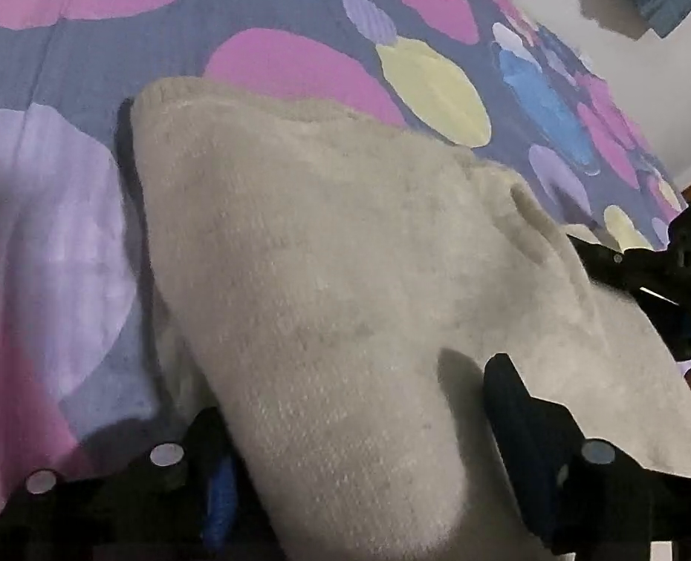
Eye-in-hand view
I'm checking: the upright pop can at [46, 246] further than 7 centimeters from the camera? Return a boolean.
I don't see any upright pop can in this image.
